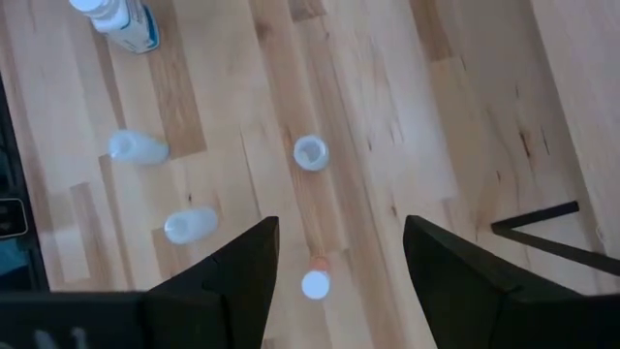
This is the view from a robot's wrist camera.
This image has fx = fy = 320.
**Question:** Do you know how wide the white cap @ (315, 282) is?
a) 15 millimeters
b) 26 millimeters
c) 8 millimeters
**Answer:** b

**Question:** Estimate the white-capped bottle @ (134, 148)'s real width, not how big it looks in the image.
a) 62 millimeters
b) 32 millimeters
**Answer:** b

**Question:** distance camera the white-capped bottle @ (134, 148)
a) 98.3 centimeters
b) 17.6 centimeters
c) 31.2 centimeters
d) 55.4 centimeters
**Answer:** c

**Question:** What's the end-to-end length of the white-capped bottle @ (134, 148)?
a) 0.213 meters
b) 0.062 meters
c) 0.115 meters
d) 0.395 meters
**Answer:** b

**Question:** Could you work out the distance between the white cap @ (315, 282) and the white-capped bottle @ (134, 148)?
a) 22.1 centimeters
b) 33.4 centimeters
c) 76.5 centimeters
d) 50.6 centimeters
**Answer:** a

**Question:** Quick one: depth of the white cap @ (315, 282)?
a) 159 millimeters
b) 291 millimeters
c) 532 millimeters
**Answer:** b

